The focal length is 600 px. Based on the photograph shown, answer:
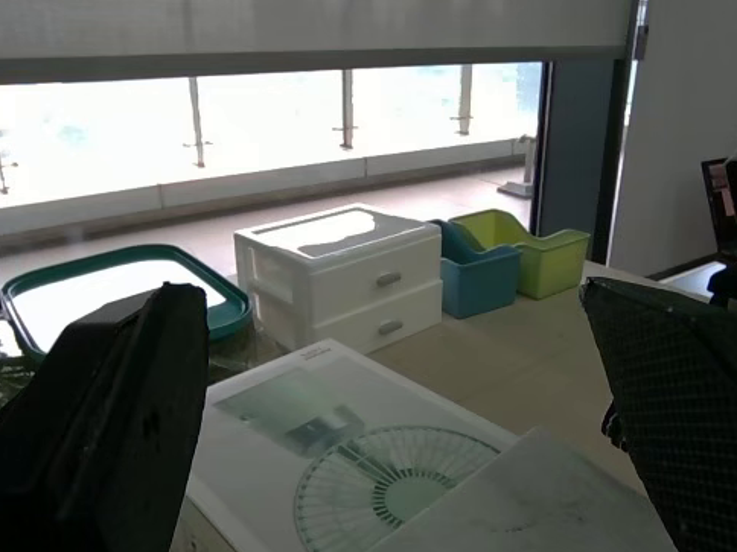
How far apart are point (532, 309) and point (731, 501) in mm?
660

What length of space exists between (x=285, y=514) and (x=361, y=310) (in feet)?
1.043

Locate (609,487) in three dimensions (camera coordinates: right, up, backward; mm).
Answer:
(110, -96, -276)

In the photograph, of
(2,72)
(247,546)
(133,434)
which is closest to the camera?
(133,434)

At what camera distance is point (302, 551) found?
0.822 ft

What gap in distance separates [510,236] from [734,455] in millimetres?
765

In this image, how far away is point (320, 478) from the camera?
0.966 ft

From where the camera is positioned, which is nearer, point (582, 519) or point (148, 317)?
point (148, 317)

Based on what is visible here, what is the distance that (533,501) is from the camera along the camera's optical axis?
0.268m

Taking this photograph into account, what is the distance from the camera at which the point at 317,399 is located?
366 mm

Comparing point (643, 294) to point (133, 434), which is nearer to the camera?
point (133, 434)

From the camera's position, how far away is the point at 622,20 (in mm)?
1275

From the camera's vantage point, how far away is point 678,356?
7.6 centimetres

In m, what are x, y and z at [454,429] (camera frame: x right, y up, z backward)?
(0.047, -0.085, -0.334)

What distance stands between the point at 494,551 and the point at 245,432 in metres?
0.150

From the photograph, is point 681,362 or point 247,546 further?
point 247,546

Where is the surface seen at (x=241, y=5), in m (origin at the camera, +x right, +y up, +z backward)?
(-0.175, 0.373, -0.812)

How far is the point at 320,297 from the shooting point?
0.544 m

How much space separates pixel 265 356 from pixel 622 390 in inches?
20.65

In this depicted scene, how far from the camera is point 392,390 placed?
14.79 inches

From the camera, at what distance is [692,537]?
0.074 metres

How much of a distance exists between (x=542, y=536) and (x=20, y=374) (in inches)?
15.56

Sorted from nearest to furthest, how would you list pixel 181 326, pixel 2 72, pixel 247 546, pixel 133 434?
1. pixel 133 434
2. pixel 181 326
3. pixel 247 546
4. pixel 2 72
